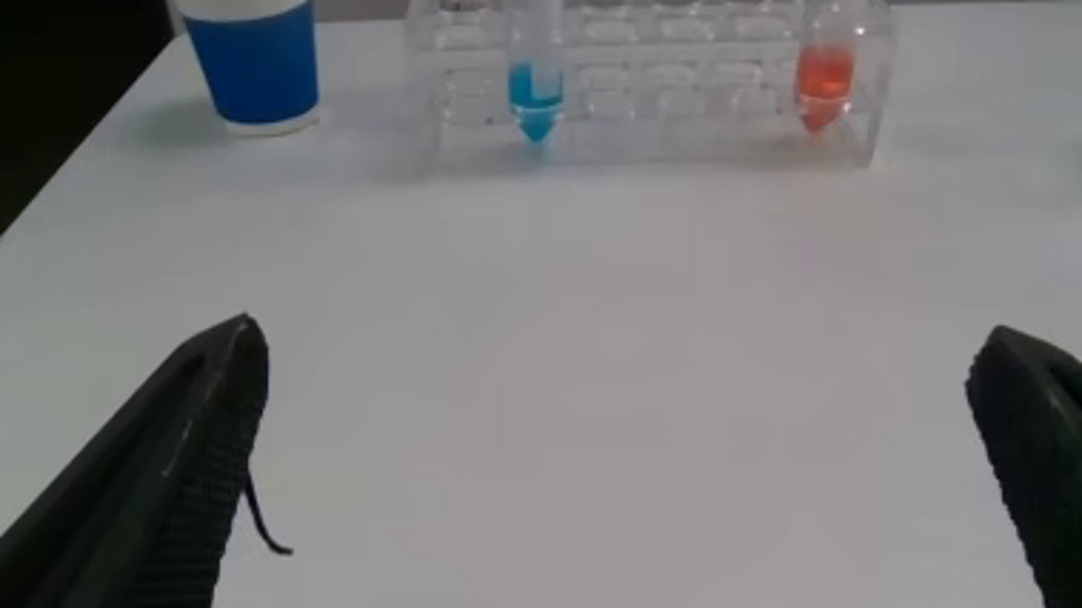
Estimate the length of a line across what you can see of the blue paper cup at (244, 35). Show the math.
True span ~ 6.2 cm
Edge pixels: (194, 38), (313, 31)
Span in the image = sqrt((313 - 194)**2 + (38 - 31)**2) = 119 px
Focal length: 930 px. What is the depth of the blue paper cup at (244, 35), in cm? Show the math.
Distance = focal length * true span / span in the image = 930 * 6.2 / 119 = 48.5 cm
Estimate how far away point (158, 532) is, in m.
0.078
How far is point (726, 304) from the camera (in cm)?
38.9
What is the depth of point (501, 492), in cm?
31.0
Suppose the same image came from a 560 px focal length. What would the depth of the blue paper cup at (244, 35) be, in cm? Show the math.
Distance = focal length * true span / span in the image = 560 * 6.2 / 119 = 29.2 cm
